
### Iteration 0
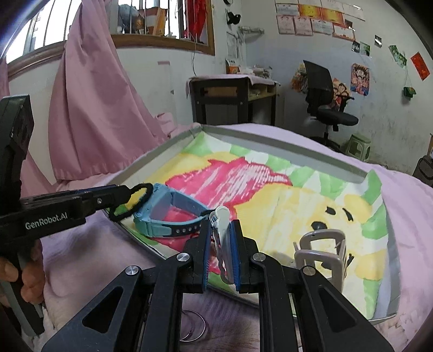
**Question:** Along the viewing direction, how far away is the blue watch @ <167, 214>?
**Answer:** 17.1 cm.


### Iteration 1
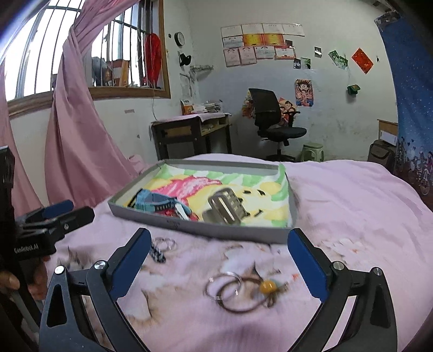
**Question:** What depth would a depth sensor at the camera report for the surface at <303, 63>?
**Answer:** 153.6 cm.


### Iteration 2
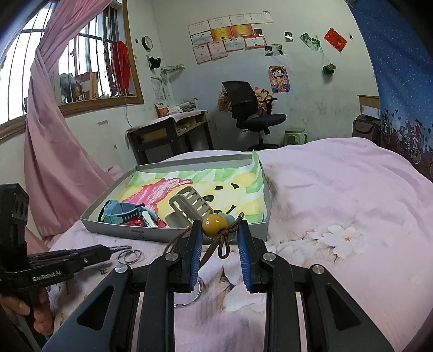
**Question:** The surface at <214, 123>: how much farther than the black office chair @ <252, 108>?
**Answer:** 29.6 cm.

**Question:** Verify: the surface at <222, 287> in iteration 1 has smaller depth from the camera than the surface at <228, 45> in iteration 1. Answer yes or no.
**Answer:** Yes.


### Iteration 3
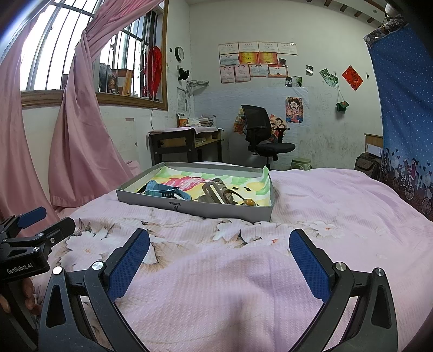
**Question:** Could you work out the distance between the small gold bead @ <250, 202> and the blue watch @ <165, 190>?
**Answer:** 18.3 cm.

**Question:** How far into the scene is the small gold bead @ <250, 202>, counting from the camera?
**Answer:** 31.3 cm.

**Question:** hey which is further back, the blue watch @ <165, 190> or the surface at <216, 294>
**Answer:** The blue watch @ <165, 190>.

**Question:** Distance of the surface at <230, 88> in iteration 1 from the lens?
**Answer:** 194.7 cm.

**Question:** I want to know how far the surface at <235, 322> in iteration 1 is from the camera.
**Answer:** 11.7 cm.

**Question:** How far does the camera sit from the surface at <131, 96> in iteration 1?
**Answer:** 90.6 cm.

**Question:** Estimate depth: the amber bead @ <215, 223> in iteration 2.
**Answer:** 10.9 cm.

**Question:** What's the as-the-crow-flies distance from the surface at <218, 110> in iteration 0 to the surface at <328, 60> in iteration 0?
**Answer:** 149.8 cm.

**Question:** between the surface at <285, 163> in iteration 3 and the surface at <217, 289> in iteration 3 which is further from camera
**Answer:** The surface at <285, 163> in iteration 3.

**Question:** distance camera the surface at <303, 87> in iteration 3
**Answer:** 181.2 cm.

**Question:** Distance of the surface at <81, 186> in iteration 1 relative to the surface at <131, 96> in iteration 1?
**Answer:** 71.8 cm.

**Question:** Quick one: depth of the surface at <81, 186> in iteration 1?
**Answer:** 50.7 cm.

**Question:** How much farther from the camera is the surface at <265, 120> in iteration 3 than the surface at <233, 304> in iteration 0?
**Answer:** 187.5 cm.

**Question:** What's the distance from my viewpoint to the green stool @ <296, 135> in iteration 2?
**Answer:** 178.7 cm.

